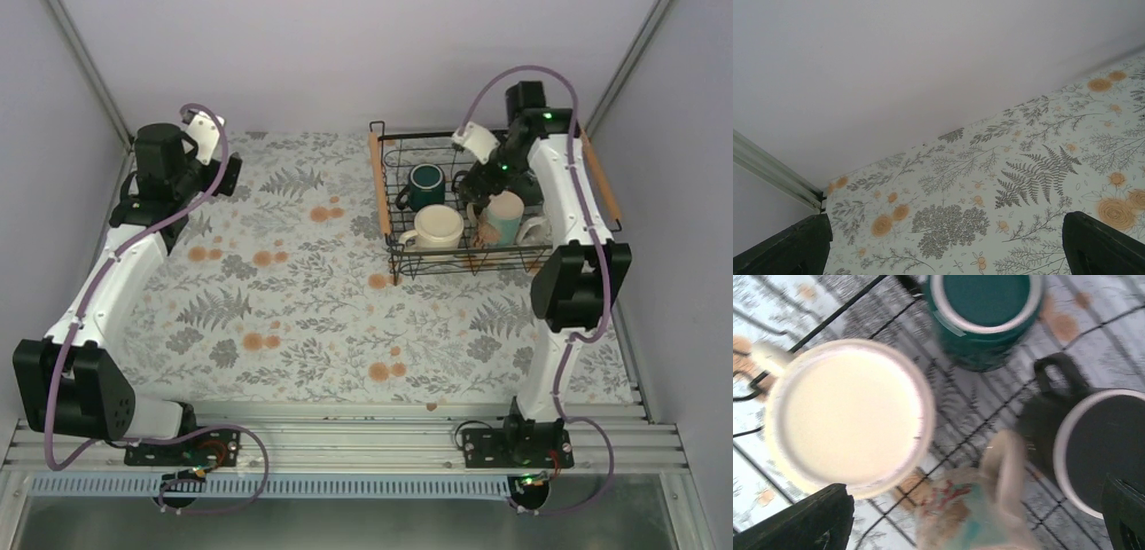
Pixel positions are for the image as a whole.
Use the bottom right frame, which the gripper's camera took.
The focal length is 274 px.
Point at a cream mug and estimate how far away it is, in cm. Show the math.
Position in the image: (848, 413)
Opposite edges: (763, 422), (935, 415)
Size in the image = √((935 - 763)² + (422 - 415)²) = 172 px
True size ≈ 10.1 cm
Depth = focal length × true size / size in the image = 274 × 10.1 / 172 = 16.1 cm
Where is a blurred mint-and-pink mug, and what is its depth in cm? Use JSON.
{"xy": [973, 512], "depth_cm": 16.9}
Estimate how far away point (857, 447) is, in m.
0.17
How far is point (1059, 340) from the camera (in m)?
0.30
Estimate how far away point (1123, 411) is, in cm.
16.6
